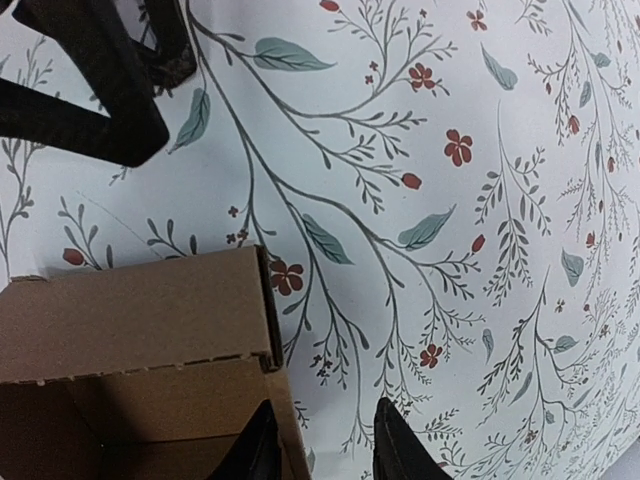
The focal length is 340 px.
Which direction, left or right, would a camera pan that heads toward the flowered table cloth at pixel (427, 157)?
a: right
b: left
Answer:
a: right
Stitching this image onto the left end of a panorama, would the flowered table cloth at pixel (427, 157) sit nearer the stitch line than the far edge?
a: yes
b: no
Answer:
a: yes
